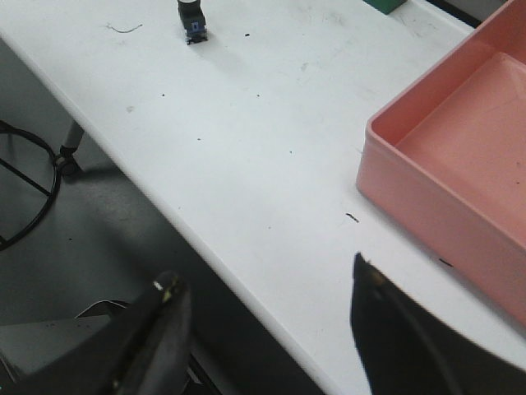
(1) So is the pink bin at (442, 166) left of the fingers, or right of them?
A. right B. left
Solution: A
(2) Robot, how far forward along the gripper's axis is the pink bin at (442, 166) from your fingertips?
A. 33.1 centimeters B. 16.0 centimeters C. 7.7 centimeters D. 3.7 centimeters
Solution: A
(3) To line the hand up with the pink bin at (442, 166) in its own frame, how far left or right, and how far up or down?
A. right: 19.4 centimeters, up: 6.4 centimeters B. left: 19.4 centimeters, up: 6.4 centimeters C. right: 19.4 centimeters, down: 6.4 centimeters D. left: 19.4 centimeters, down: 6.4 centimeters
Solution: C
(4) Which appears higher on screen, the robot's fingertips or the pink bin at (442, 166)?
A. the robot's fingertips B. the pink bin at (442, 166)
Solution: B
